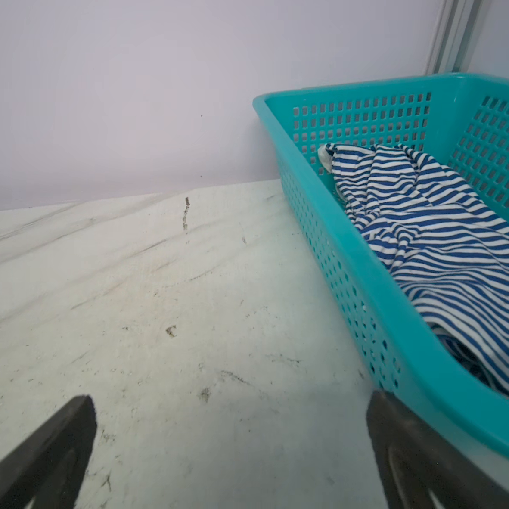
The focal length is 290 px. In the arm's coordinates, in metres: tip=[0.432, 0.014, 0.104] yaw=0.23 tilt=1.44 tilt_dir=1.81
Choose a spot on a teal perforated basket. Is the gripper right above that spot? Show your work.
Teal perforated basket: pixel (355, 89)
Going straight down, the gripper lands at: (241, 506)
Gap right in the image ≈ 0.153 m
Gap up in the image ≈ 0.314 m
Image right, in the arm's axes = (cos(yaw), sin(yaw)) = (cos(0.23), sin(0.23)) = (0.974, 0.228)
Image up, in the arm's axes = (-sin(yaw), cos(yaw)) = (-0.228, 0.974)
Move = gap right × image right + gap up × image up = 0.153 × (0.974, 0.228) + 0.314 × (-0.228, 0.974) = (0.077, 0.341) m
New position = tip + move = (0.432, 0.014) + (0.077, 0.341) = (0.509, 0.355) m
Distance to move = √(0.077² + 0.341²) = 0.350 m
Lined up (within 0.02 m)? 0.350 ≥ 0.02, so no
